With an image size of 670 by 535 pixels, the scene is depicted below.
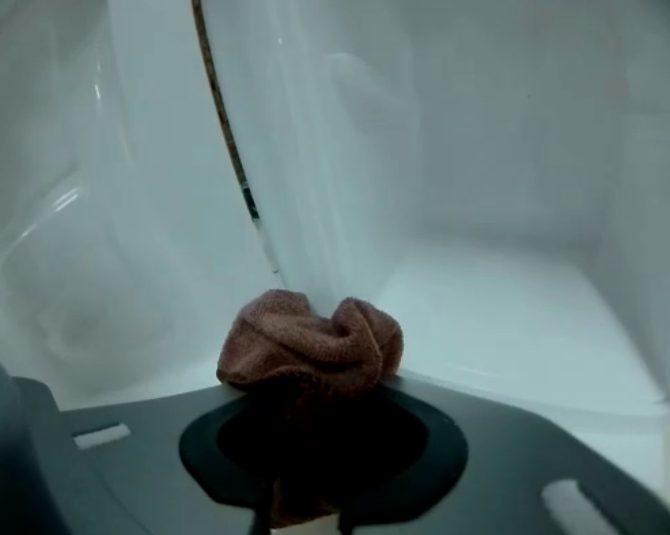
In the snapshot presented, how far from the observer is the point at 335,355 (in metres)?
0.08

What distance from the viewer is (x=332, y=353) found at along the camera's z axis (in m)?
0.08

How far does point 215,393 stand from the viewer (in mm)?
68

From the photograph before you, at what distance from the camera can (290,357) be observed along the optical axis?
8.2cm

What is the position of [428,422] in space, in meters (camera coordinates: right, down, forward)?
(0.031, 0.050, 0.053)

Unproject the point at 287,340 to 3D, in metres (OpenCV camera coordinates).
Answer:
(-0.020, 0.032, 0.084)

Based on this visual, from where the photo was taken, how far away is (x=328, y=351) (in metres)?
0.08

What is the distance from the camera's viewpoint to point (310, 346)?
8.1 cm

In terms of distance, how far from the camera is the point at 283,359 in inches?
3.23

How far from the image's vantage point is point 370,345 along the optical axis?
8.4cm

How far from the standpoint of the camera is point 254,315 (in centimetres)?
9.3

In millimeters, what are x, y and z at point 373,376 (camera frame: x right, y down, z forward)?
(16, 46, 80)
